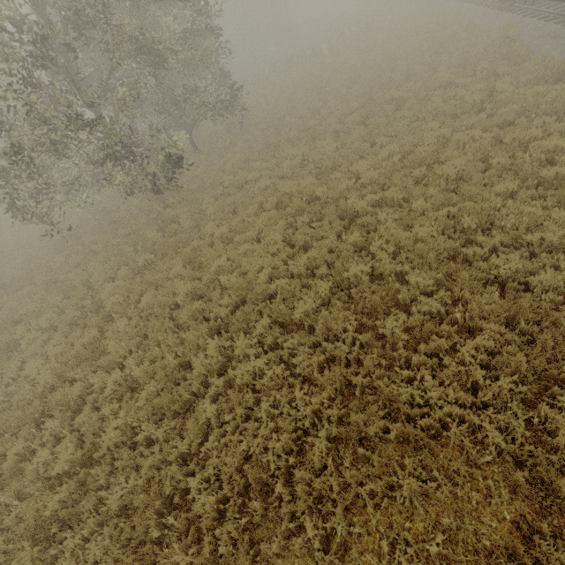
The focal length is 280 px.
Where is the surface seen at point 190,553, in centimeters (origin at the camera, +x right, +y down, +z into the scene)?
(-128, 375, 391)

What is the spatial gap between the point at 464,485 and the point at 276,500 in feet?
8.94

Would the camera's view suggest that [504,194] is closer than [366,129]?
Yes

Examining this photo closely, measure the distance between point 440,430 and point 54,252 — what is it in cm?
1866

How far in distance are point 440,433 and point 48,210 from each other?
16565mm

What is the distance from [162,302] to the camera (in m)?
8.73

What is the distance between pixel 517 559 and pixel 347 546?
1.97m

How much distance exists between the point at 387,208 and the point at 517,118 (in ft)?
19.2

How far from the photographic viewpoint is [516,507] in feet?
11.5

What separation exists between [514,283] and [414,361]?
259cm

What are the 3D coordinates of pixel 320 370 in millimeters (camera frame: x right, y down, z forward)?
(792, 1811, 5824)

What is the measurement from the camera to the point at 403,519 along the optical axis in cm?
373

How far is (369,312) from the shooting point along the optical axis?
6.09 meters

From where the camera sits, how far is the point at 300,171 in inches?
501

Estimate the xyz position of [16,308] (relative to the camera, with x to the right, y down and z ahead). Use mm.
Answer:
(-11328, 1108, 12023)

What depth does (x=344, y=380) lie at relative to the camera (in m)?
5.21

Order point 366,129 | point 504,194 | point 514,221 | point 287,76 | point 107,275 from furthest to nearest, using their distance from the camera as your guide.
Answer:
point 287,76, point 366,129, point 107,275, point 504,194, point 514,221

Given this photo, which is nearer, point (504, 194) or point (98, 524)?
point (98, 524)

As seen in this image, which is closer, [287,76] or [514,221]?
[514,221]

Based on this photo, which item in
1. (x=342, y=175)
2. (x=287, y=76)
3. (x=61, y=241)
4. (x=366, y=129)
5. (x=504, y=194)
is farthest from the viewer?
(x=287, y=76)

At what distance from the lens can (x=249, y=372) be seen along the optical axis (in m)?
6.05
